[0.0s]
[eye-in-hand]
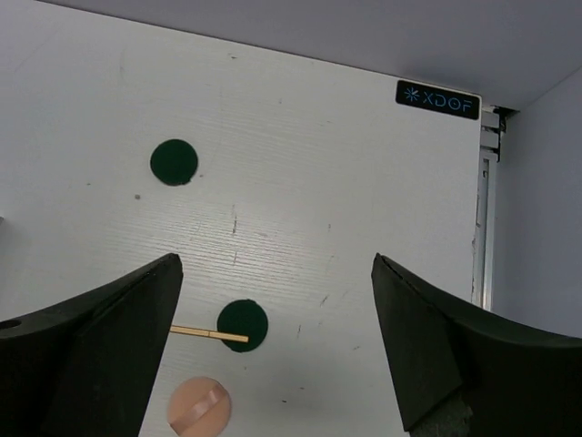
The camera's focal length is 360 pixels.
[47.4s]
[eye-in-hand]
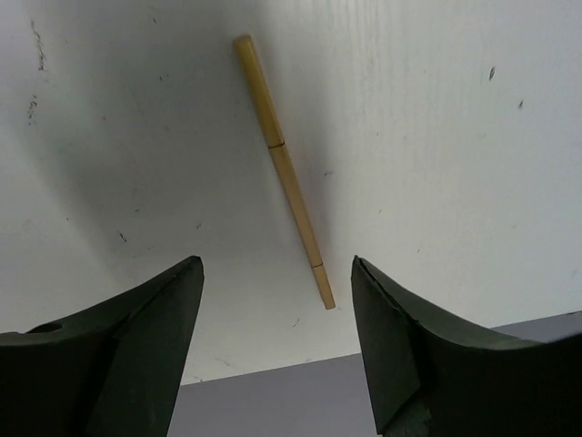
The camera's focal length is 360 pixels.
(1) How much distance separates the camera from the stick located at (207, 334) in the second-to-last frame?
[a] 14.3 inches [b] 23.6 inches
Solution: [a]
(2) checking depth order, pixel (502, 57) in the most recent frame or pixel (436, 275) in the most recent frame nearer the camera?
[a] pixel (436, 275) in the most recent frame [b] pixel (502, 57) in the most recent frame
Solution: [b]
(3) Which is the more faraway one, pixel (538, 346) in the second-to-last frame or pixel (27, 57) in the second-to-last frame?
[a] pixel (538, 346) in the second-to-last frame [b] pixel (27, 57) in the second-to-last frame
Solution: [b]
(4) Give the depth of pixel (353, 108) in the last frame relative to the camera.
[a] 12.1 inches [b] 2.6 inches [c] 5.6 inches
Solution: [c]
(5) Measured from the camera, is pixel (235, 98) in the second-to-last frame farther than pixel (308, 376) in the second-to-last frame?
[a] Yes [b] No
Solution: [a]
